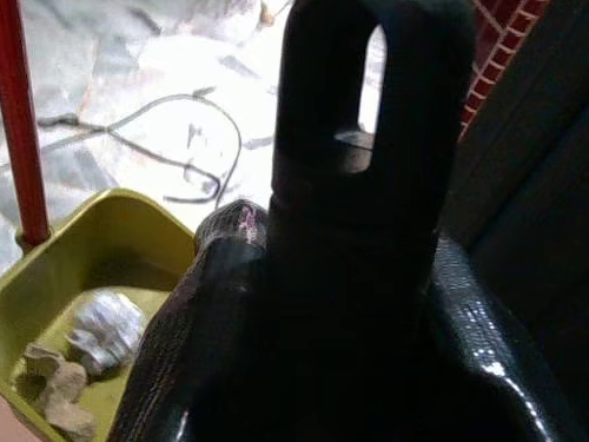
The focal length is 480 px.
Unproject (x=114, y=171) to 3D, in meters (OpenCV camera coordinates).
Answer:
(-0.450, -0.124, 1.183)

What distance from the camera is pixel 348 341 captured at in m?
0.062

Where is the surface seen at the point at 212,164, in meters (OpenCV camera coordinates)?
(-0.225, -0.156, 1.305)

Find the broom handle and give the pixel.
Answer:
[358,87]

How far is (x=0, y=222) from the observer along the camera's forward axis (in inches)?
38.91

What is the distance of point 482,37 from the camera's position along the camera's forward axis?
593mm

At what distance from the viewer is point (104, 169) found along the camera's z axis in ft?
3.874

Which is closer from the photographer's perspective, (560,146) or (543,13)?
(543,13)

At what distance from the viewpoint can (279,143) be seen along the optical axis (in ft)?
0.205

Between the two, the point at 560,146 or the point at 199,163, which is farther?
the point at 199,163

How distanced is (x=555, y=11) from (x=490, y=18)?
89 mm

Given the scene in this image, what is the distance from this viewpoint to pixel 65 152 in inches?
46.59

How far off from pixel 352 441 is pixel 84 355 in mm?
535

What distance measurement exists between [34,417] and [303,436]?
41.3cm

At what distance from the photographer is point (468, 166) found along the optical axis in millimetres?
661

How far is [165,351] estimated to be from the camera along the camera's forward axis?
5.9cm

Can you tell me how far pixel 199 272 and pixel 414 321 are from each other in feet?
0.096
